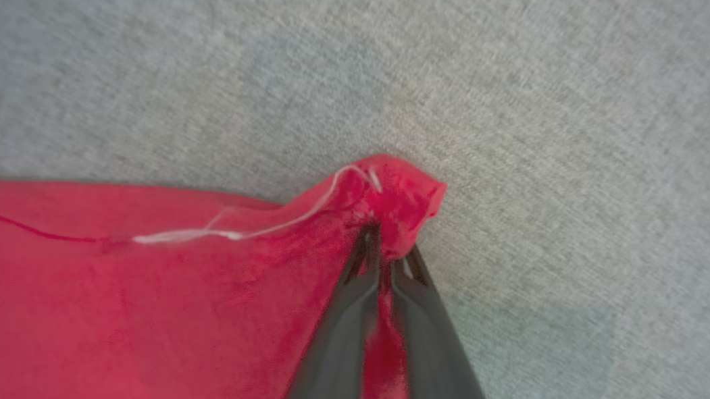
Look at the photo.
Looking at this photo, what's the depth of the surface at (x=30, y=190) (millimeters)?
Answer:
approx. 69 mm
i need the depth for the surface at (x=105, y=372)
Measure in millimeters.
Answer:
approx. 81 mm
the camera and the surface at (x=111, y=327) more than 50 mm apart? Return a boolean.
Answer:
true
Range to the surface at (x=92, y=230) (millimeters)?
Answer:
approx. 71 mm
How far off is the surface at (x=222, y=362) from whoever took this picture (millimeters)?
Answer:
approx. 83 mm
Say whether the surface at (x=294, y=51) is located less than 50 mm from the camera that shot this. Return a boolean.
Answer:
false
